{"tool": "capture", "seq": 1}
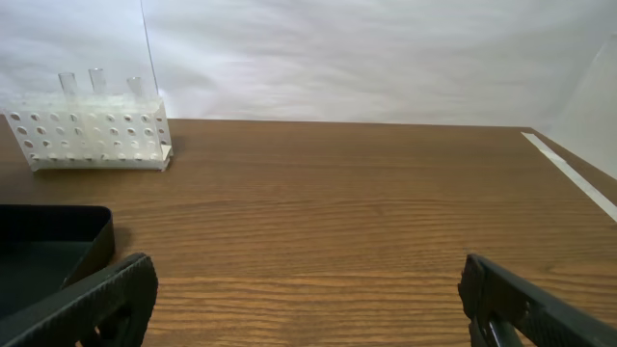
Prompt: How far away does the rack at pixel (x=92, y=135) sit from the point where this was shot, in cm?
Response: That's 42.1 cm.

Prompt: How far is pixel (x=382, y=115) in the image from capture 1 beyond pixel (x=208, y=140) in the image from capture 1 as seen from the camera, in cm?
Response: By about 10.0 cm.

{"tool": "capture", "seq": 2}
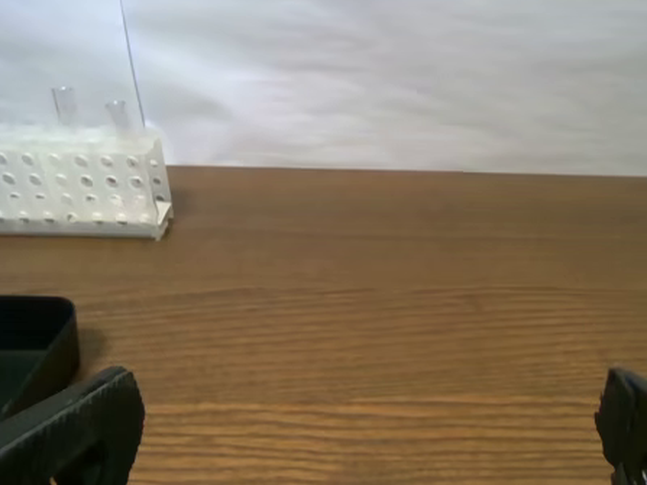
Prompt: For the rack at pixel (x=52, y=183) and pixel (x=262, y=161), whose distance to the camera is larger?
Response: My answer is pixel (x=262, y=161).

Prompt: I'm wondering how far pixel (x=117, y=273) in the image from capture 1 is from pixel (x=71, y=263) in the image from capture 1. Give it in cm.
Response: It comes to 28.8 cm.

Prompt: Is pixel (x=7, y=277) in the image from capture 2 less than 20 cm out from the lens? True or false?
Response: false

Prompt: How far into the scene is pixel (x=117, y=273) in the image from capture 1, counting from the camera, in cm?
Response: Pixel (x=117, y=273) in the image from capture 1 sits about 8.1 cm away.

